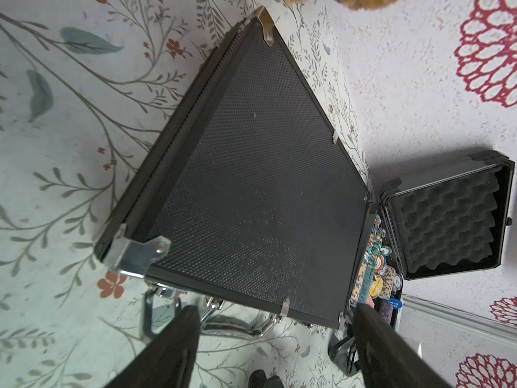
In the wrist camera view, aligning the jaws with the black case located at (248, 186) takes a move of 3 centimeters to the left and 1 centimeter up.
Only counting the approach direction, the black case located at (248, 186) is forward of the fingertip plane by 10 centimeters.
